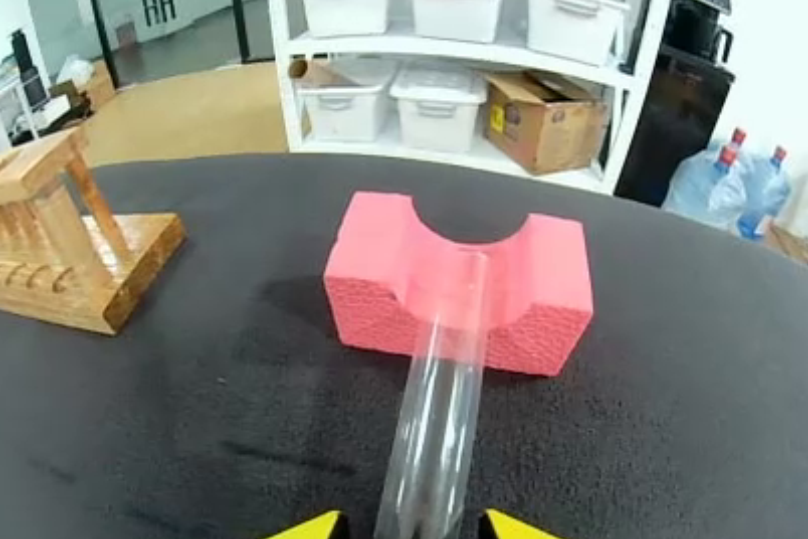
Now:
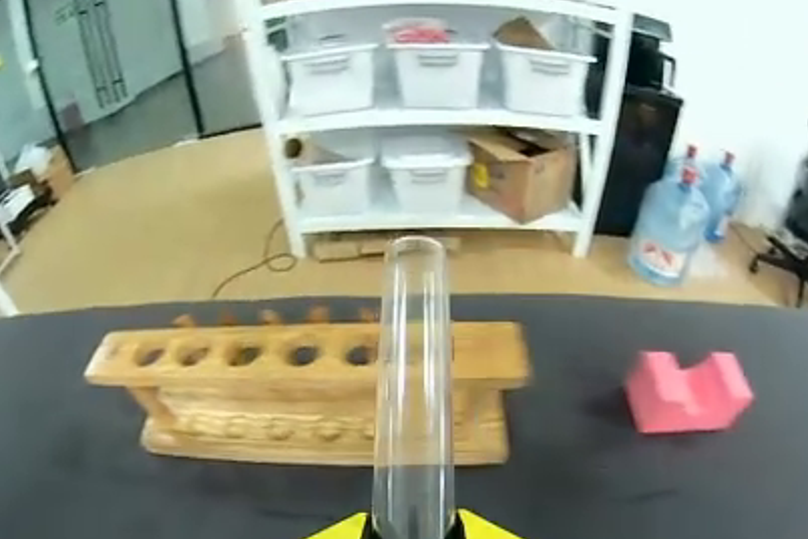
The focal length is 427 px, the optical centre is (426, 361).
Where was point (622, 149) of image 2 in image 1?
[657, 116]
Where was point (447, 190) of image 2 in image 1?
[456, 128]
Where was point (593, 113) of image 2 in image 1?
[628, 68]
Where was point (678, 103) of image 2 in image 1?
[728, 78]
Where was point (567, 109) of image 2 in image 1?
[595, 58]
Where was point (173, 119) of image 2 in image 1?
[220, 44]
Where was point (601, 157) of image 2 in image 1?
[630, 116]
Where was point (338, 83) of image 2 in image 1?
[351, 6]
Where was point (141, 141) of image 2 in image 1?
[185, 61]
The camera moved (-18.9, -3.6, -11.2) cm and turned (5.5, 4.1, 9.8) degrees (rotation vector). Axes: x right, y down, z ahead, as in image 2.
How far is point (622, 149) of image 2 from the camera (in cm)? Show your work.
Match in image 1: (657, 116)
Lens distortion: too large to triangulate
Estimated depth ≈ 139.0 cm
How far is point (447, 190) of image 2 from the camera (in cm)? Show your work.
Match in image 1: (456, 128)
Lens distortion: too large to triangulate
Estimated depth ≈ 141.1 cm
